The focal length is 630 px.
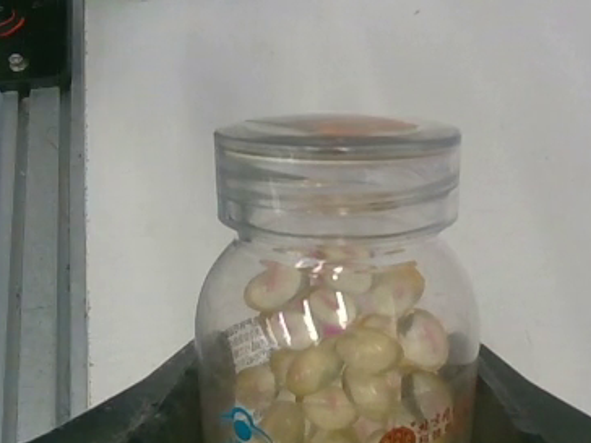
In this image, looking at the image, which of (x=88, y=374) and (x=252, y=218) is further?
(x=88, y=374)

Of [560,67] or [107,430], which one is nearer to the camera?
[107,430]

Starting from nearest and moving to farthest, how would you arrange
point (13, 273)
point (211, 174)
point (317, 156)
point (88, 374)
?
point (317, 156) → point (88, 374) → point (13, 273) → point (211, 174)

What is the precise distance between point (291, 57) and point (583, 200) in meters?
0.25

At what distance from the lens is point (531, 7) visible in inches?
21.43

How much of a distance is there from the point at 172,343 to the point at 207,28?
273 mm

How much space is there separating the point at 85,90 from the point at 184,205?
0.13 m

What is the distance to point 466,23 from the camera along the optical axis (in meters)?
0.53

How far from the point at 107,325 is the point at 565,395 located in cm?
28.2

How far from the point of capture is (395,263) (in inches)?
3.63

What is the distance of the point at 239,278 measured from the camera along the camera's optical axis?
0.10 m

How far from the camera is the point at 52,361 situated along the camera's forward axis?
38.4cm

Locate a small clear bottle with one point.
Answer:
(343, 412)

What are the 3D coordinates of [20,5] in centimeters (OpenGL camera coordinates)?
(-21.7, 17.0, -53.0)

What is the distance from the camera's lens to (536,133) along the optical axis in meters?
0.47

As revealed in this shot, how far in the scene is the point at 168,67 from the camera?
0.51m

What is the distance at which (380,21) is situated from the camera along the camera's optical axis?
535 millimetres

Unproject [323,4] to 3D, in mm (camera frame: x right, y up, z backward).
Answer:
(25, 182, -547)
